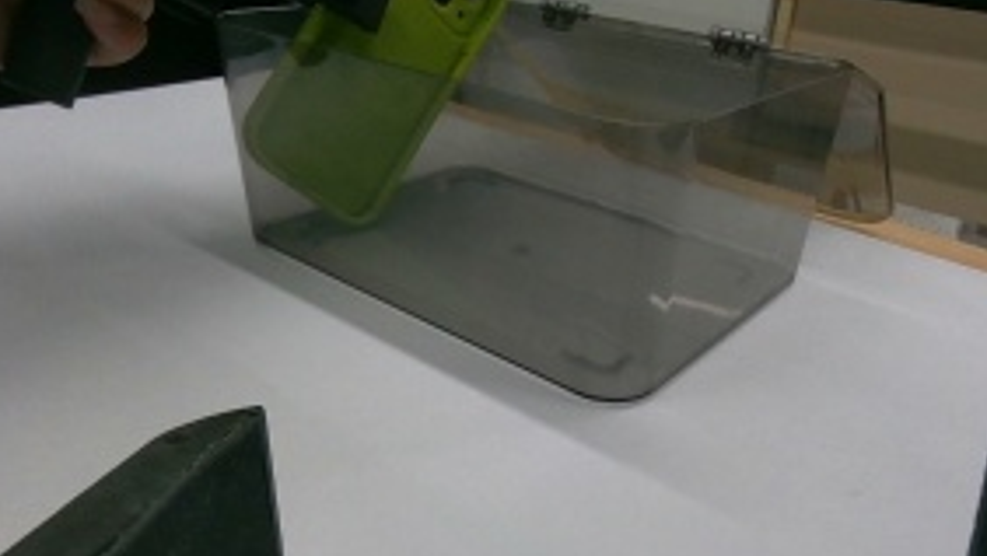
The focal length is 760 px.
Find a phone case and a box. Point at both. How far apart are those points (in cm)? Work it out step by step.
Phone case: at (362, 82), depth ≈ 27.2 cm
Box: at (589, 236), depth ≈ 23.8 cm
Offset in the image plane ≈ 10.2 cm
Depth offset = 27.2 − 23.8 = 3.4 cm
Total distance = √(offset in the image plane² + depth offset²) = √(10.2² + 3.4²) = 10.8 cm
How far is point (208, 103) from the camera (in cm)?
56.6
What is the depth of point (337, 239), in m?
0.32
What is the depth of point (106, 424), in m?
0.24
